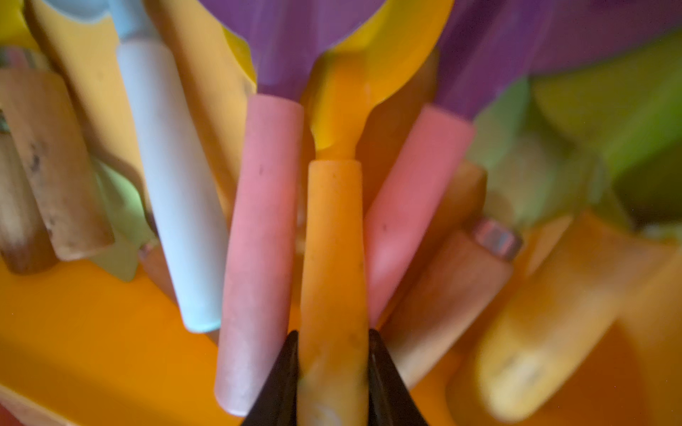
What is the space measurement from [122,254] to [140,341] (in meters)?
0.054

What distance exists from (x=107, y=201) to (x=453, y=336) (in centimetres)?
18.2

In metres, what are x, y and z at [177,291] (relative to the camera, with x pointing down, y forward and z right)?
(0.032, 0.098, -0.064)

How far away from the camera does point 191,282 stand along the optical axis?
9.5 cm

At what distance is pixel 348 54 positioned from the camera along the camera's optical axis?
72mm

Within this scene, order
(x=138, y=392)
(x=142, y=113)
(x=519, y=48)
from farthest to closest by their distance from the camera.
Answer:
(x=138, y=392)
(x=142, y=113)
(x=519, y=48)

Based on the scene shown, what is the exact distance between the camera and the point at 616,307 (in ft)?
0.200

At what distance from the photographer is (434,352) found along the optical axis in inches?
3.58

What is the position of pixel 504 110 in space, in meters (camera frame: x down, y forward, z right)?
(-0.028, 0.073, 0.053)

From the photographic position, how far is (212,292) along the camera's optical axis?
0.312 ft

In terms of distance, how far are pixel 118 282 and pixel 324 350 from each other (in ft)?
0.513

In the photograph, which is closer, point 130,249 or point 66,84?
point 66,84

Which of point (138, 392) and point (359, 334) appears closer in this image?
point (359, 334)

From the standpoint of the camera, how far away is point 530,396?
3.02 inches

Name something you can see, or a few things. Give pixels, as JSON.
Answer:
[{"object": "yellow-bladed shovel", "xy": [334, 240]}]

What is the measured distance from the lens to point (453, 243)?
86 mm

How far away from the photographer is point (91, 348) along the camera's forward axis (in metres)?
0.121
